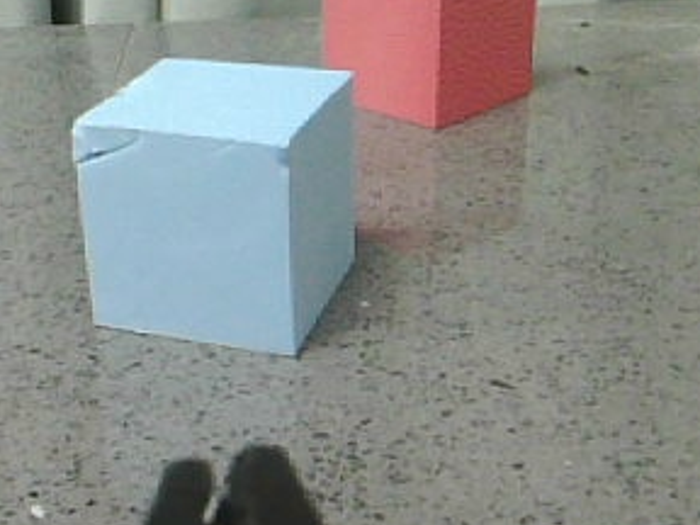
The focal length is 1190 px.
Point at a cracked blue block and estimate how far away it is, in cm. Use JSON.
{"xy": [215, 205], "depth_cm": 30.6}
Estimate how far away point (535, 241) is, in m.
0.370
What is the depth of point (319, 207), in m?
0.323
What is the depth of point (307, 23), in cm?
60.8
